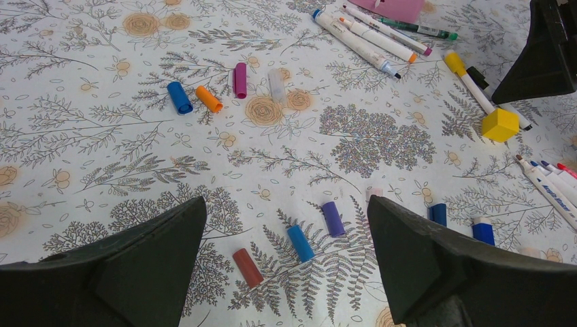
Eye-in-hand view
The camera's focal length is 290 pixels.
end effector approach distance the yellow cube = 16.0 centimeters
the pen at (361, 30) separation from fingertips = 31.8 centimeters
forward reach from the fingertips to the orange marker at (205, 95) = 16.5 centimeters
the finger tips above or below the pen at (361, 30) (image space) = below
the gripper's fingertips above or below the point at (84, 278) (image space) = above
